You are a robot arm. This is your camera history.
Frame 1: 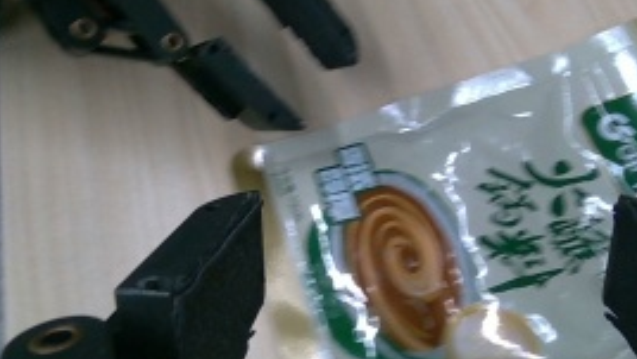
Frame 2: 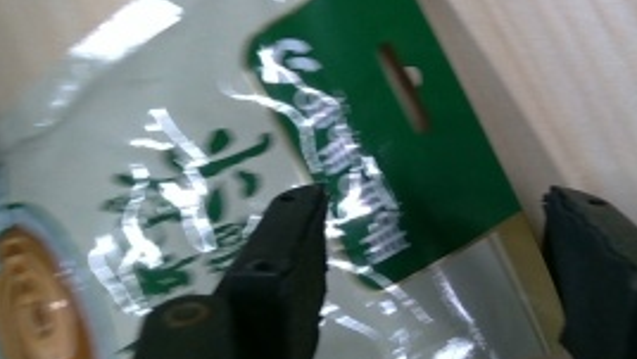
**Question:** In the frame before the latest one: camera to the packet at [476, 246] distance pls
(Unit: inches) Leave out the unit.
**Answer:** 7.3

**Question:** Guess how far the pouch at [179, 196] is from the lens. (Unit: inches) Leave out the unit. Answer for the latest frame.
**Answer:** 5.8

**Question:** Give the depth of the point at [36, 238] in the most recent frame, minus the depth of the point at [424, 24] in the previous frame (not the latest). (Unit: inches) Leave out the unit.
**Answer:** -2.7

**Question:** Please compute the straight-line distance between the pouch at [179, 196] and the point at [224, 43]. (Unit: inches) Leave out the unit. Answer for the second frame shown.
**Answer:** 1.7

